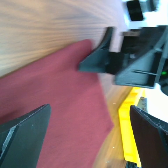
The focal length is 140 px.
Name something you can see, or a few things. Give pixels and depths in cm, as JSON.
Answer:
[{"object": "cloth", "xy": [52, 102], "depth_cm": 21.0}]

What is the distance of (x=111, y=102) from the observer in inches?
17.17

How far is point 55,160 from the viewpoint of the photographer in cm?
20.6

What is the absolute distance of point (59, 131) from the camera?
0.718 feet

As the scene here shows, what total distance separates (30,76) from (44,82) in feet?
0.078

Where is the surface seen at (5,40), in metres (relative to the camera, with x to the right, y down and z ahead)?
(-0.087, -0.049, 0.161)

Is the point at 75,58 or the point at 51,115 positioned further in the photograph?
the point at 75,58

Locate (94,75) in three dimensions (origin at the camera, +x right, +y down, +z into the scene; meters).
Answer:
(0.026, -0.021, 0.331)

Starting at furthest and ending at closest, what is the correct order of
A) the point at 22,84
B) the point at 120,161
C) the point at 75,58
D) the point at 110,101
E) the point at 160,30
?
1. the point at 120,161
2. the point at 110,101
3. the point at 75,58
4. the point at 160,30
5. the point at 22,84

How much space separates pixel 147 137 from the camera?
9.2 centimetres

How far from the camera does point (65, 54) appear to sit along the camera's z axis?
24.4 cm

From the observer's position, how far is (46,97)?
20.1 centimetres

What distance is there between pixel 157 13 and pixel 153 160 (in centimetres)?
78.6

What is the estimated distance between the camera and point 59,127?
0.722 feet

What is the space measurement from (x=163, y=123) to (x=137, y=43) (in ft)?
0.623

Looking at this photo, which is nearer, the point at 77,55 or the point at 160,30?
the point at 160,30

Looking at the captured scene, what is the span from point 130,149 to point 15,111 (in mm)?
467

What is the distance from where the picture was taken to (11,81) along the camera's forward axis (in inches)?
6.38
